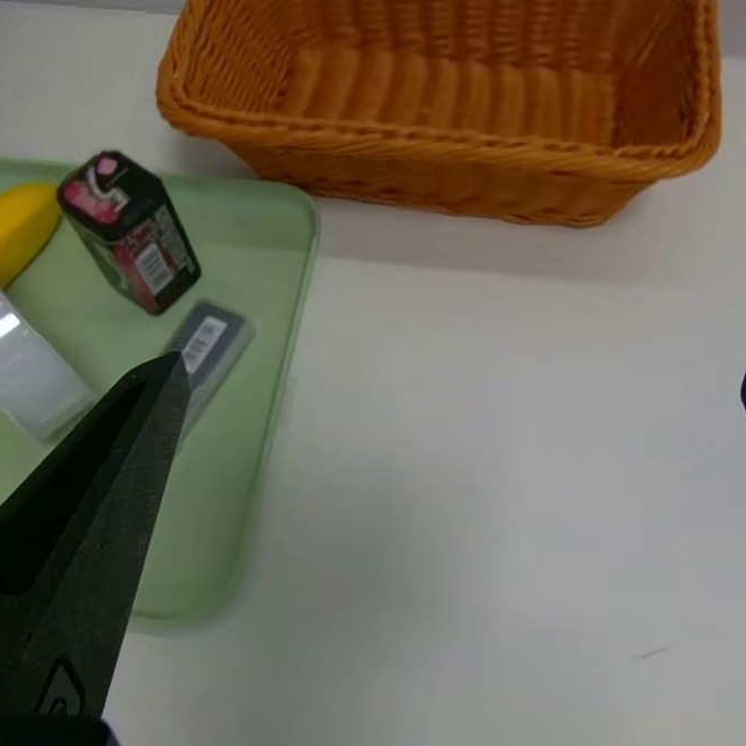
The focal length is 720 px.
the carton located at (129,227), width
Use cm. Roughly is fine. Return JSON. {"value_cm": 5}
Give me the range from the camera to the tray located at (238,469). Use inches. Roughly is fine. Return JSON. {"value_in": 15}
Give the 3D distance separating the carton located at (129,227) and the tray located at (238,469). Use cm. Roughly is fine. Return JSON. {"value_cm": 13}
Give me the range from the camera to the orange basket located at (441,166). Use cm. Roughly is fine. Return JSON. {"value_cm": 39}
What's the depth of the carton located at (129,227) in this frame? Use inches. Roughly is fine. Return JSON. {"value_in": 14}
